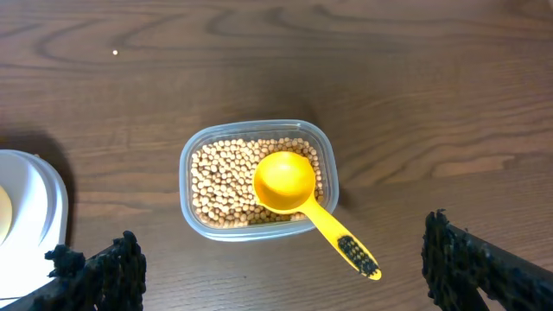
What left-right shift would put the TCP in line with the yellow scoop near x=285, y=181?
1.1 cm right
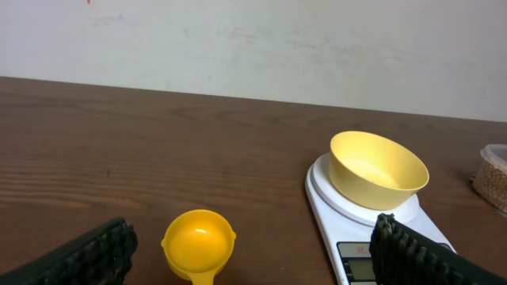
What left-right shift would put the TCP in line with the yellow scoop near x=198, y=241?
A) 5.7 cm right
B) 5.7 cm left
B
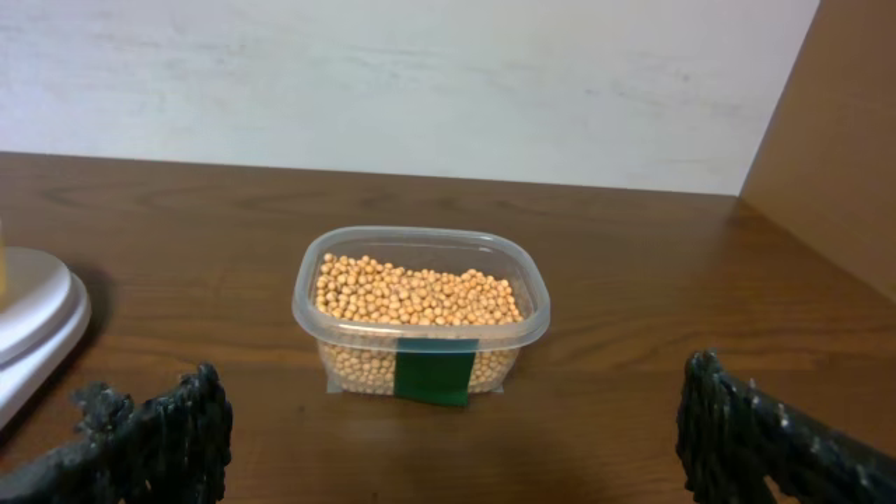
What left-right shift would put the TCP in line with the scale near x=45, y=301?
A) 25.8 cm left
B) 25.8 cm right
A
